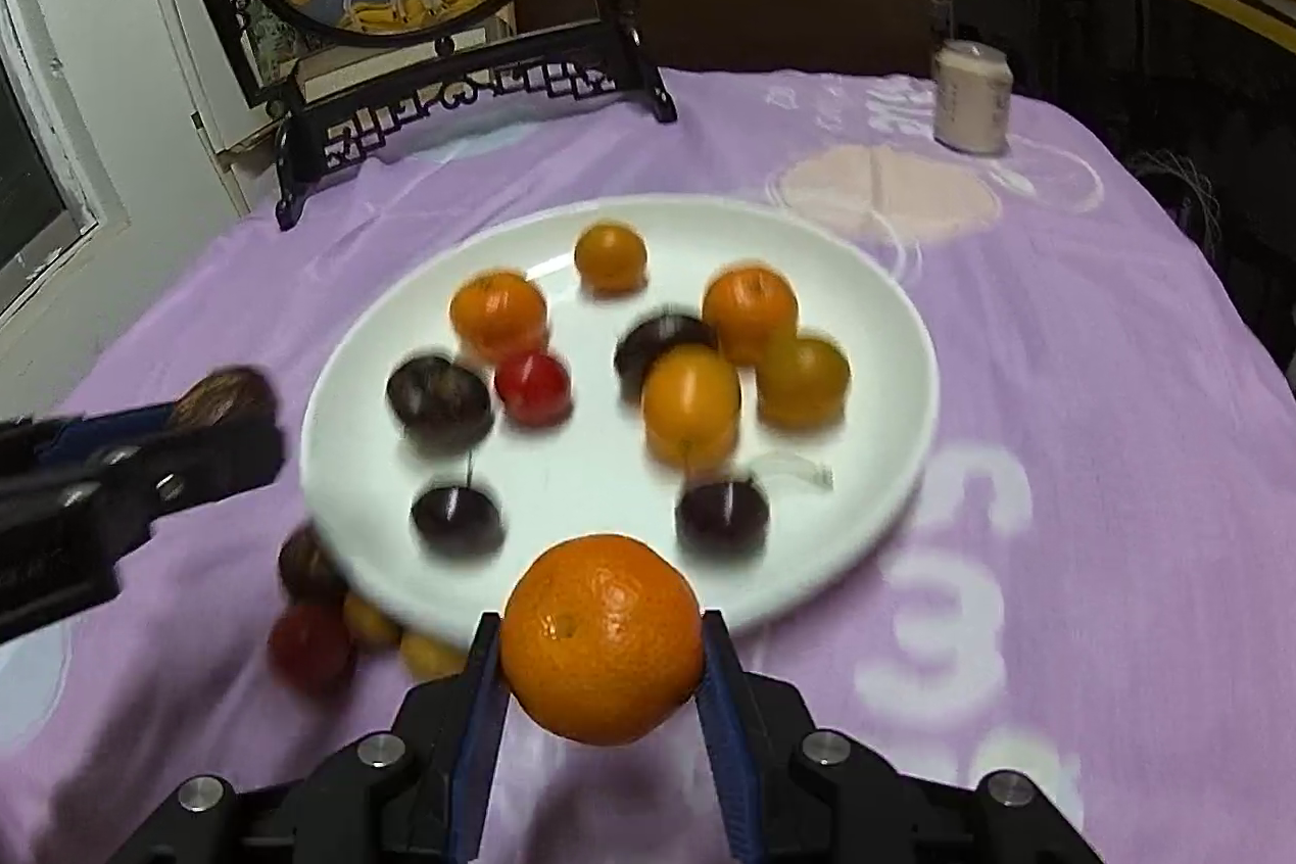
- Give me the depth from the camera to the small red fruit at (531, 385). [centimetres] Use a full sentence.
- Along the camera's viewing axis, the small red fruit at (531, 385) is 24.1 centimetres out.
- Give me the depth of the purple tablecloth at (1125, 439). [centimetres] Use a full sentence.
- Along the camera's viewing axis, the purple tablecloth at (1125, 439) is 20.2 centimetres out.
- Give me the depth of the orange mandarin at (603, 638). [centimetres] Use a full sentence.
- Along the camera's viewing axis, the orange mandarin at (603, 638) is 10.0 centimetres out.
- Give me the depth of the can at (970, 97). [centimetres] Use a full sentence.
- Along the camera's viewing axis, the can at (970, 97) is 36.7 centimetres out.
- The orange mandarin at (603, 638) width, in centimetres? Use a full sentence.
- The breadth of the orange mandarin at (603, 638) is about 3.7 centimetres.
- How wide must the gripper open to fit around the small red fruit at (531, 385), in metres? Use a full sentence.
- The width of the small red fruit at (531, 385) is 0.028 metres.
